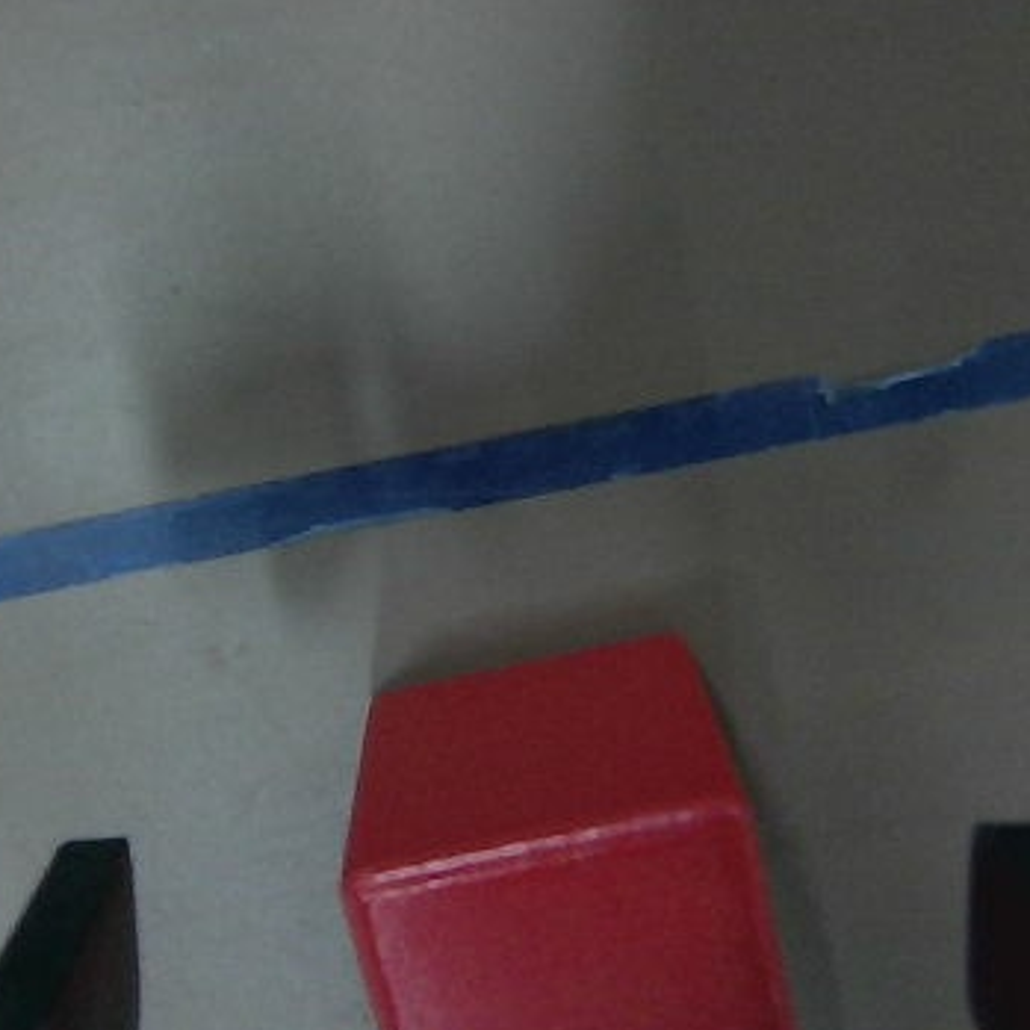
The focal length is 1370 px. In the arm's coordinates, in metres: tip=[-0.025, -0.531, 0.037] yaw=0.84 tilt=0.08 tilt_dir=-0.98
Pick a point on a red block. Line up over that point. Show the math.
Red block: at (556, 895)
Where the gripper would land: (539, 830)
Error right in the picture ≈ 0.002 m
Error up in the picture ≈ -0.007 m
Picture right, in the arm's axes = (cos(yaw), sin(yaw)) = (cos(0.84), sin(0.84)) = (0.667, 0.745)
Picture up, in the arm's axes = (-sin(yaw), cos(yaw)) = (-0.745, 0.667)
Move = error right * picture right + error up * picture up = 0.002 * (0.667, 0.745) + (-0.007) * (-0.745, 0.667) = (0.007, -0.003) m
New position = tip + move = (-0.025, -0.531) + (0.007, -0.003) = (-0.018, -0.534) m
Distance to move = sqrt(0.007^2 + (-0.003)^2) = 0.008 m
Lined up already (within 0.02 m)? 0.008 < 0.02, so yes
